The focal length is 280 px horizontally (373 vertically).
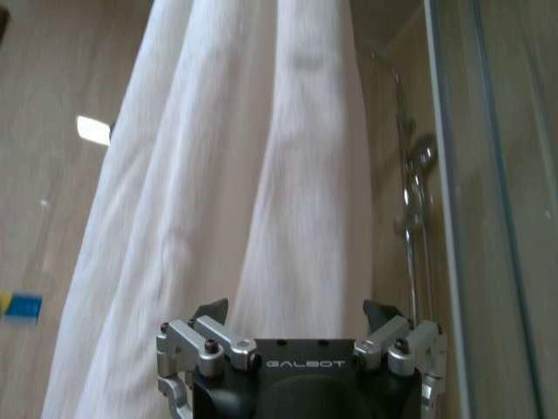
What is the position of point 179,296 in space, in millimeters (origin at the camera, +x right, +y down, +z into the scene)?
(-77, 45, 208)

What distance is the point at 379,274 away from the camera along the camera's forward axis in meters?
0.92

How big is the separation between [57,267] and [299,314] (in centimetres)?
92.7

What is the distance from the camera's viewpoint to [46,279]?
82.3 centimetres

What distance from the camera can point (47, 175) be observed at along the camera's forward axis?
880mm

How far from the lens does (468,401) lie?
0.60 metres

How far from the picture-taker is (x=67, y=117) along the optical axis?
0.93 m

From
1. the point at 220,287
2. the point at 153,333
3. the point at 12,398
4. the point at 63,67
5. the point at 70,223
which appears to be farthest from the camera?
the point at 63,67

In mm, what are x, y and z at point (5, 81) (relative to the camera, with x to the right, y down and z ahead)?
(-904, -321, 920)

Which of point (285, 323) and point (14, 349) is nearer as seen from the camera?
point (285, 323)

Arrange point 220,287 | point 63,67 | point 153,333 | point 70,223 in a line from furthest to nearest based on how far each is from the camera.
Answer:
point 63,67 > point 70,223 > point 220,287 > point 153,333

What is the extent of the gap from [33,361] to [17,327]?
8.5 cm

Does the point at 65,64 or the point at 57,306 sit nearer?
the point at 57,306

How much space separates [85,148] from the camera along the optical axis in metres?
0.92

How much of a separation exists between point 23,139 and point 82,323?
937 mm

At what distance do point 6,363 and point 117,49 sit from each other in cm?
80.1

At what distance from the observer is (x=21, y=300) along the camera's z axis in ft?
2.59

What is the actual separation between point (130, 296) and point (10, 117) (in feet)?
3.43

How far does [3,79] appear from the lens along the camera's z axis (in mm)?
923

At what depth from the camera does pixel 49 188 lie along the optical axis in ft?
2.86

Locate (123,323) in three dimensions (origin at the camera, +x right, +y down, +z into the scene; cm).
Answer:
(-11.8, 6.0, 20.7)

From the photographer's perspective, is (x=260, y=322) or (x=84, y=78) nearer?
(x=260, y=322)

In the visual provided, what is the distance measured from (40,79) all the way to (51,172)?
0.840 feet
